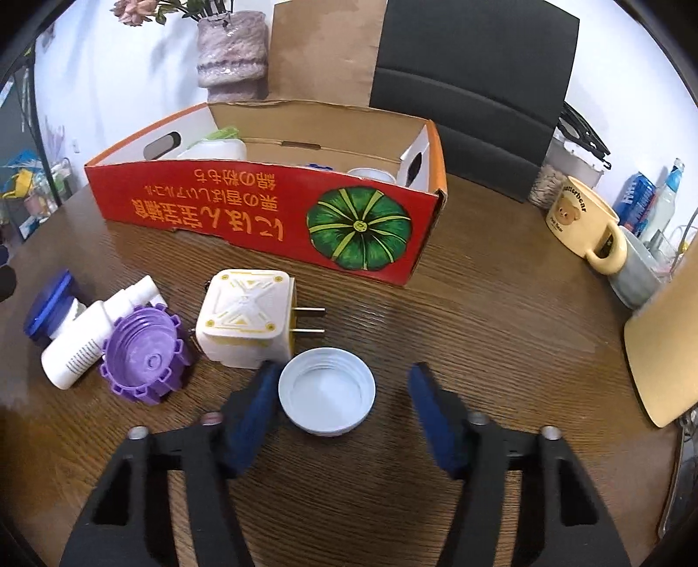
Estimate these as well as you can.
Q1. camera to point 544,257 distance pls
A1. 8.8 inches

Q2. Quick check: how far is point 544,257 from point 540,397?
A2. 6.6 inches

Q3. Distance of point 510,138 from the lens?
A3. 10.0 inches

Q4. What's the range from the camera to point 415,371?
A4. 4.3 inches

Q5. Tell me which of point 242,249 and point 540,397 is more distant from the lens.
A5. point 242,249

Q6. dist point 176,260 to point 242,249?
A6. 2.1 inches

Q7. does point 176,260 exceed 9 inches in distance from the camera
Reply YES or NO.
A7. NO

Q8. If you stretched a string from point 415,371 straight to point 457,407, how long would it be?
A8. 1.2 inches

